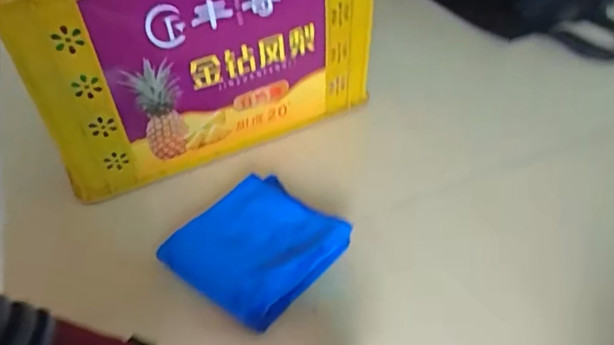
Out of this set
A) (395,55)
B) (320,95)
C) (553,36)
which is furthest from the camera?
(553,36)

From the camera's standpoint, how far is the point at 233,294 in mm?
546

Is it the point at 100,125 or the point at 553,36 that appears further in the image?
the point at 553,36

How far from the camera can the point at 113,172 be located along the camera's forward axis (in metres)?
0.684

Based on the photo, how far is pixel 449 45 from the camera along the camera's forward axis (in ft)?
3.133

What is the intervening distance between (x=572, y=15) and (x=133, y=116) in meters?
0.971

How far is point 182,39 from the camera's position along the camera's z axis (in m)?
0.604

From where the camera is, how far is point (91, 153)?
0.656m

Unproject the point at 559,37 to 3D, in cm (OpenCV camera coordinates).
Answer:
(55.1, -29.4, 112.2)

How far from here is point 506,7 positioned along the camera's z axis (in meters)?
1.120

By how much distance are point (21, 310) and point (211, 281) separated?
21.6 centimetres

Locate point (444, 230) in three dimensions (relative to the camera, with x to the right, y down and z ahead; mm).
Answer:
(177, 75, 665)

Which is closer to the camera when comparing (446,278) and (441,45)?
(446,278)

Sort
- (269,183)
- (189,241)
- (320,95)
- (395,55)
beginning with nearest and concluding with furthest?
(189,241)
(269,183)
(320,95)
(395,55)

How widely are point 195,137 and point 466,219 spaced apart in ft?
1.235

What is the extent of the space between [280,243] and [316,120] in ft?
0.951

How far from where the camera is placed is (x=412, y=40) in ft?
3.090

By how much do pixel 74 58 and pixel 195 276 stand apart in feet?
0.875

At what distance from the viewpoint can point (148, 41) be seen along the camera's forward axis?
0.589m

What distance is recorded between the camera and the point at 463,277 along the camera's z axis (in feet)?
2.132

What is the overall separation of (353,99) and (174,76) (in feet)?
1.010

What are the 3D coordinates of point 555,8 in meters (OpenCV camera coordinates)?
(0.543, -0.358, 1.122)

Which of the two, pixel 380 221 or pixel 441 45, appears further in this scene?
pixel 441 45
